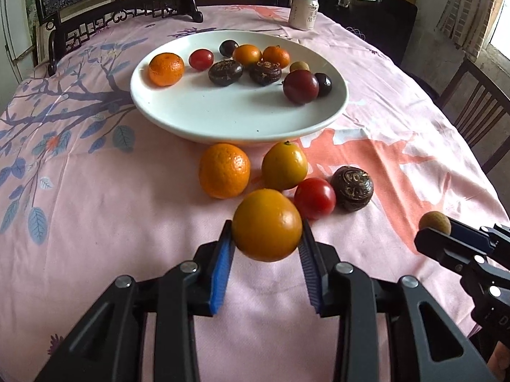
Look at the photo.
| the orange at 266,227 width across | 3.6 centimeters |
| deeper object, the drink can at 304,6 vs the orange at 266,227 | the drink can |
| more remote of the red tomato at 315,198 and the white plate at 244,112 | the white plate |
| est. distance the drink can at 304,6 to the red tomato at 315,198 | 48.2 centimeters |
